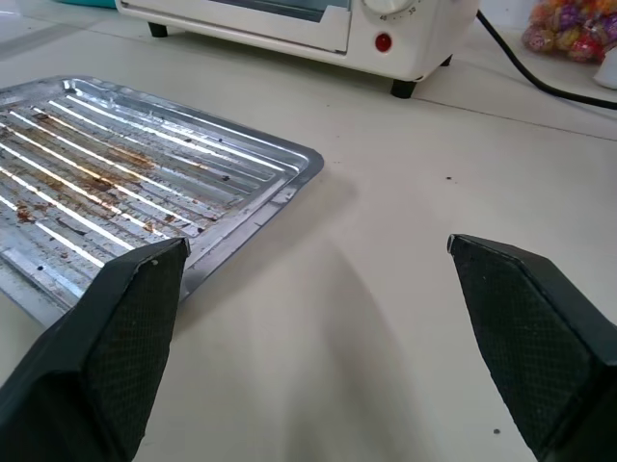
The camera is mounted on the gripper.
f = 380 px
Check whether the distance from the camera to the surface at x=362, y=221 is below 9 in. yep
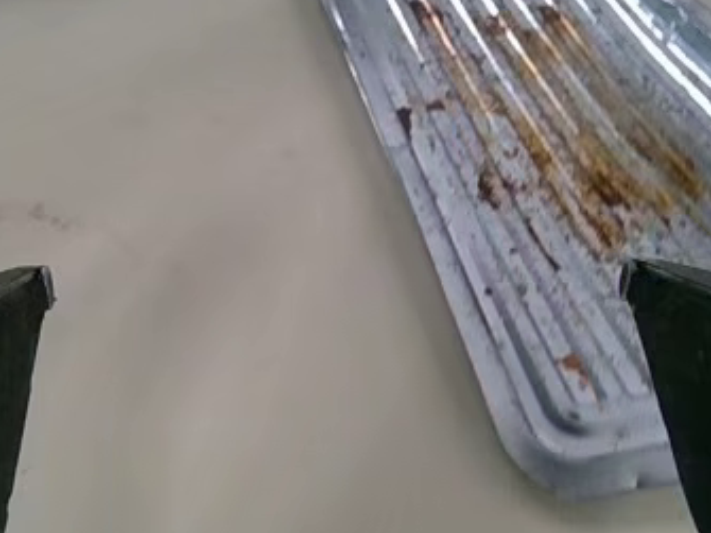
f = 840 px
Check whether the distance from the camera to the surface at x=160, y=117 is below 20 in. yep
